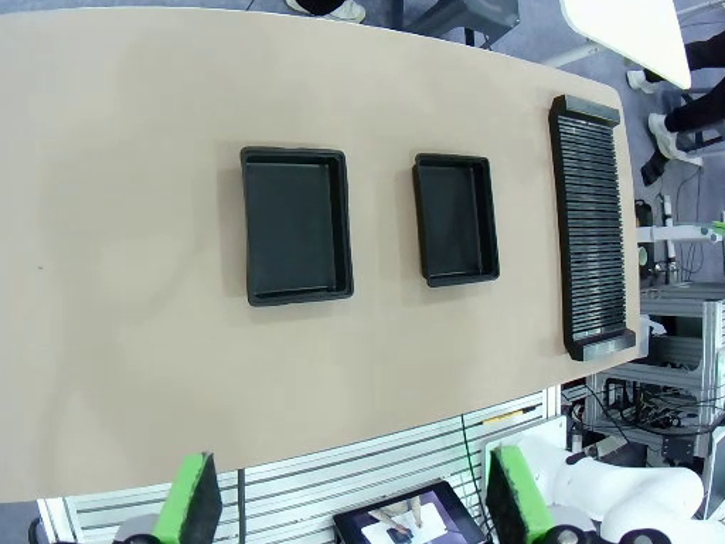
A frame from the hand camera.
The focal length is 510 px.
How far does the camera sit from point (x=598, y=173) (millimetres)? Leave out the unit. 906
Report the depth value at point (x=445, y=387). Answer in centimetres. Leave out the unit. 75.6
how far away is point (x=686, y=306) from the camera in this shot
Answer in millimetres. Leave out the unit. 1774
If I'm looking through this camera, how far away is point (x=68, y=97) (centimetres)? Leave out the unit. 50.8
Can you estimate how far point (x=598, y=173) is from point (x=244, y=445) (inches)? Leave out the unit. 31.2
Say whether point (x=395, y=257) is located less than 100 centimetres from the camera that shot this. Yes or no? yes
